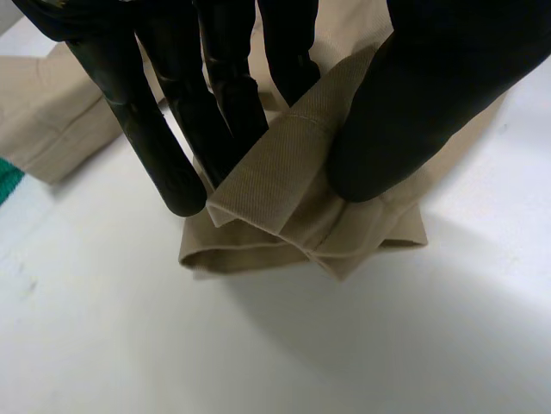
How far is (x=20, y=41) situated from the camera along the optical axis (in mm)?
542

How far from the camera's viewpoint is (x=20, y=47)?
0.531 metres
